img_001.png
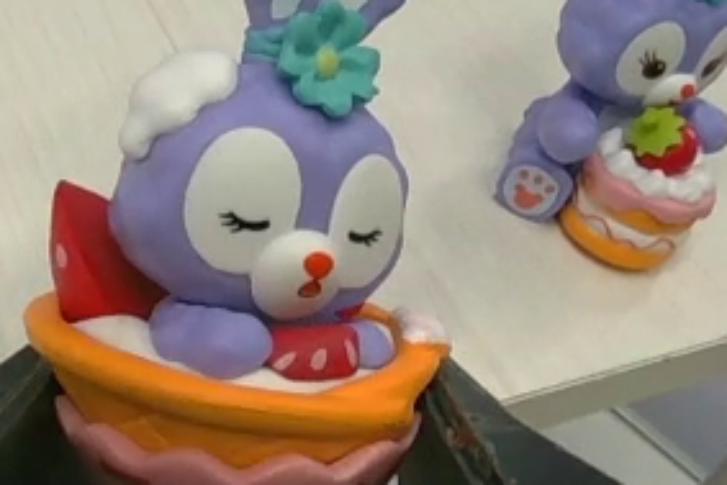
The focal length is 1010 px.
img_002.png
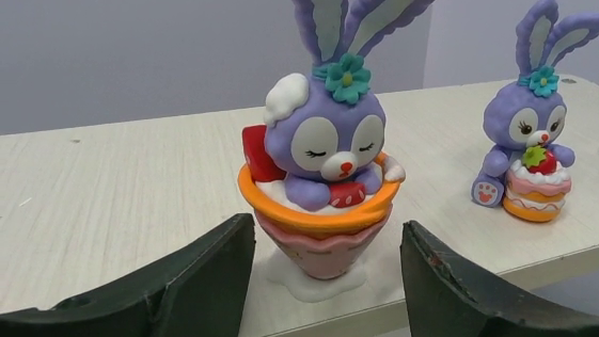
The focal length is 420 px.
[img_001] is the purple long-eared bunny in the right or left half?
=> right
